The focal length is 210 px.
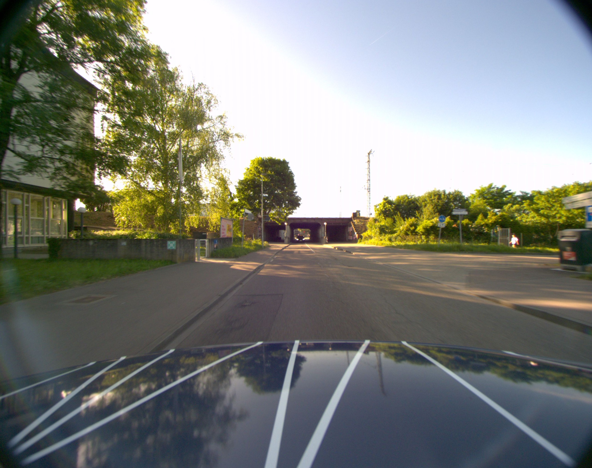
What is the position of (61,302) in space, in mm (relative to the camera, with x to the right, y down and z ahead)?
(-5574, 1554, 4909)

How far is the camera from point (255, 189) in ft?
85.4

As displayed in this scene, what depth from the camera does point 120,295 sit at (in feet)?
18.4

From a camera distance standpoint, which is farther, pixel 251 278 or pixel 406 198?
pixel 406 198

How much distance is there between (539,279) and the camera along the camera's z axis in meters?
7.35

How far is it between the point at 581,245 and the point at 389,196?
117 feet

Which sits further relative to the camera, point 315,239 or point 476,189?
point 315,239

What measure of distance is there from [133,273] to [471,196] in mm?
55857

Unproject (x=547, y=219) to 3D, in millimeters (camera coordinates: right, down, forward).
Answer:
(25067, -1729, 20844)

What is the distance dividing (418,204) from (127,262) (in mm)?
43912

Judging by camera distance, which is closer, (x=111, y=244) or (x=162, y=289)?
(x=162, y=289)

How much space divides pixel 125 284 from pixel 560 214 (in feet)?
108

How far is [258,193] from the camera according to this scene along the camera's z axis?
81.6ft

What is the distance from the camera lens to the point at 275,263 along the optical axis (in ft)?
41.3

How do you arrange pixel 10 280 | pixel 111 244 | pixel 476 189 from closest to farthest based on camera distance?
pixel 10 280 < pixel 111 244 < pixel 476 189

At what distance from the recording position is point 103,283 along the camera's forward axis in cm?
650

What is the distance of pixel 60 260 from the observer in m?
10.2

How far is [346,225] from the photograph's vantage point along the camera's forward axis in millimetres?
48299

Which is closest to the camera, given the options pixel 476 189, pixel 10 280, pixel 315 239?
pixel 10 280

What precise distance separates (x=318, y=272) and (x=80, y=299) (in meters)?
7.63

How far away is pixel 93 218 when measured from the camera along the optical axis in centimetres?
3278

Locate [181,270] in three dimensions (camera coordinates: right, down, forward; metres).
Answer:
(-5.17, 1.53, 9.29)

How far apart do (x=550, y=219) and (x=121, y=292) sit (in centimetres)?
3465
